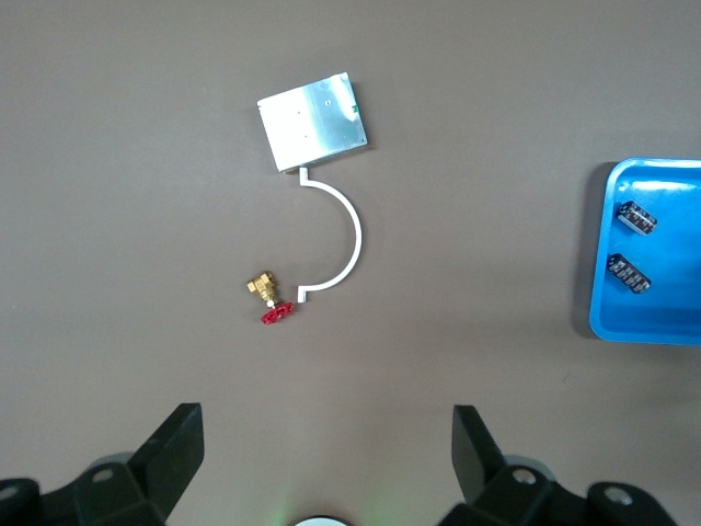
Q: How far does point (600, 506) lie from the point of view of this shot?
A: Estimated at 3.7 in.
Q: How far does point (280, 179) lie from the point of view of this shot?
A: Estimated at 24.8 in.
Q: How far does point (426, 502) lie from the point of view of this shot?
A: Estimated at 27.6 in.
